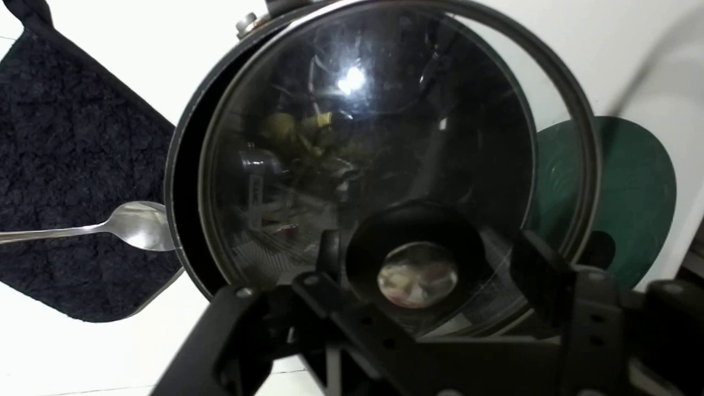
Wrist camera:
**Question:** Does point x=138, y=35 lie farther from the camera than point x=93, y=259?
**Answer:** No.

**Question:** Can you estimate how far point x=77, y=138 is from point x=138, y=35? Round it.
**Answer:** 3 inches.

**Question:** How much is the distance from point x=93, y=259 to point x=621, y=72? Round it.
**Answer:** 17 inches.

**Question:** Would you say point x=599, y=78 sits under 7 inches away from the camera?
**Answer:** No.

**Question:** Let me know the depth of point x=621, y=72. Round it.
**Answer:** 13 inches.

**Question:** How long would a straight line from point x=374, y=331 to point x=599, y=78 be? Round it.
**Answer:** 13 inches.

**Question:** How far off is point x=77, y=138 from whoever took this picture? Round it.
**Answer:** 10 inches.

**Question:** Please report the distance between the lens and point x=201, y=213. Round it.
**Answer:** 7 inches.

